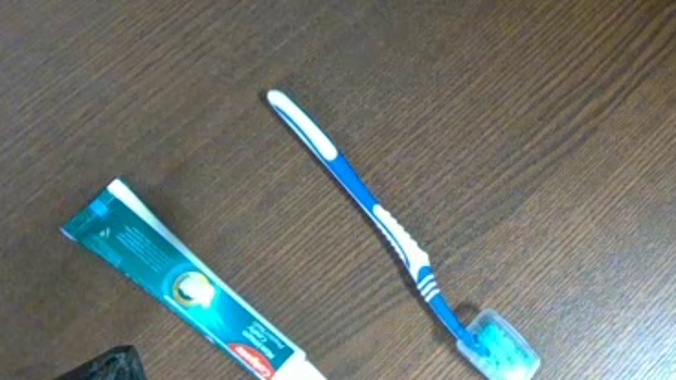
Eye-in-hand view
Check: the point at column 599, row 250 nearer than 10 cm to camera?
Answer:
no
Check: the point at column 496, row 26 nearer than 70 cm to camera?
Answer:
yes
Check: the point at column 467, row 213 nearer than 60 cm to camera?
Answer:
yes
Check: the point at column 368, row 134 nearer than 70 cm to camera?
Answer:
yes
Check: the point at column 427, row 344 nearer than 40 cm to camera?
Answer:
yes
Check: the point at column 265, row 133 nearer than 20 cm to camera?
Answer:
no
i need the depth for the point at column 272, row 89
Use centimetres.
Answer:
approximately 31.9 cm
